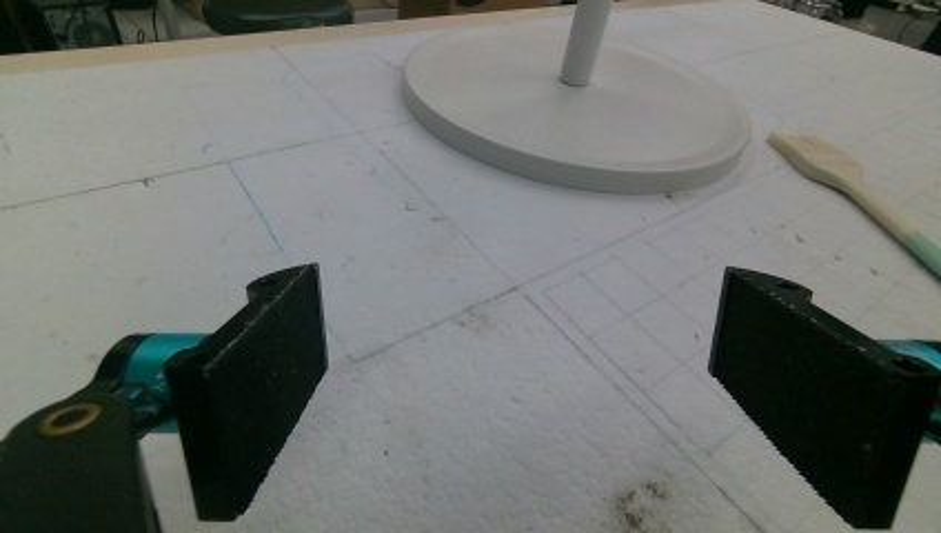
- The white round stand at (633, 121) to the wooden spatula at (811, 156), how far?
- 4.0 inches.
